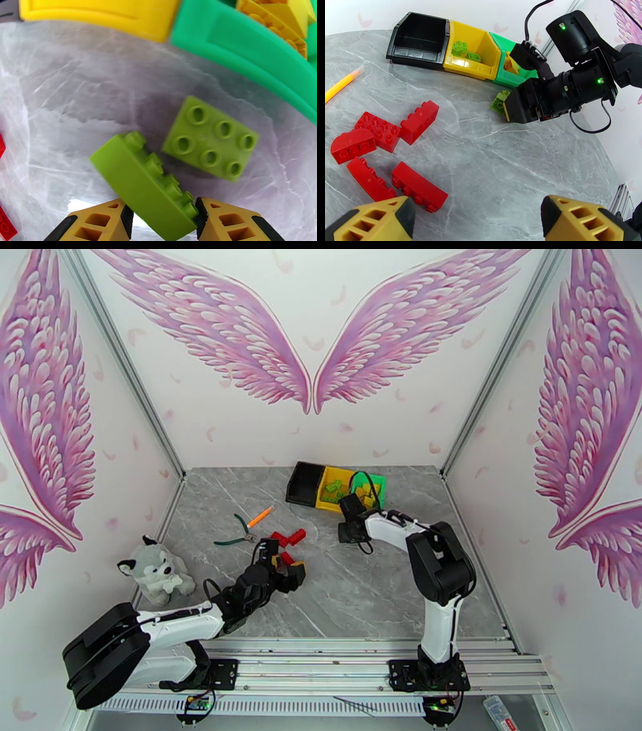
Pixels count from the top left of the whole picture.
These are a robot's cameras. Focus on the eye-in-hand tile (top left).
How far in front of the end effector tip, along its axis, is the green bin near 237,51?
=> The green bin near 237,51 is 1.4 cm ahead.
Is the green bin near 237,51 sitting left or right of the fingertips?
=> Going by the photo, right.
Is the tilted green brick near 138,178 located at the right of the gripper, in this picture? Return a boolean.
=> false
